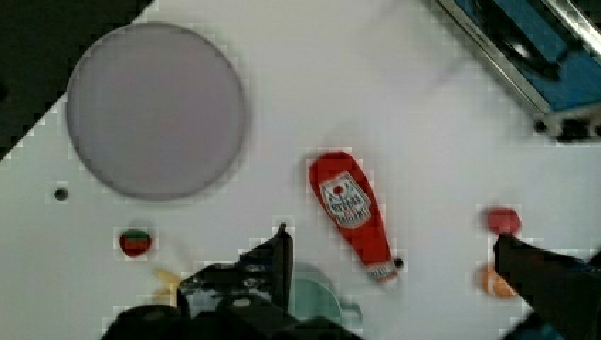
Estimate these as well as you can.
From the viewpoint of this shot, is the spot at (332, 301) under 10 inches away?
no
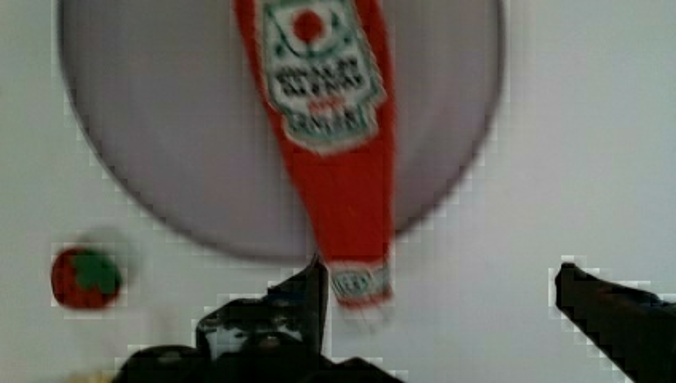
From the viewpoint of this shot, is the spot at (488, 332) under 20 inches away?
yes
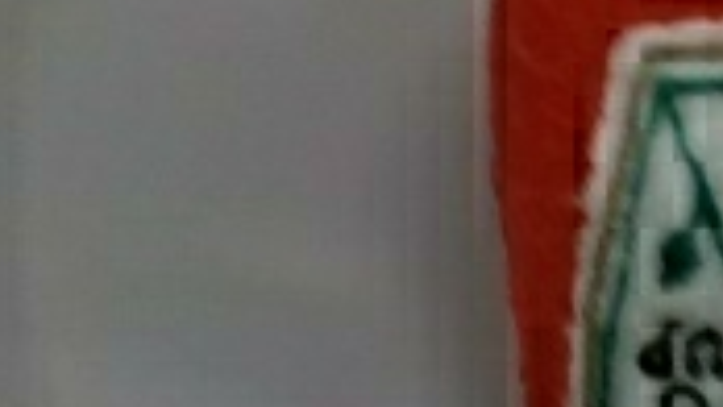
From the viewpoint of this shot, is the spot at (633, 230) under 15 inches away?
yes
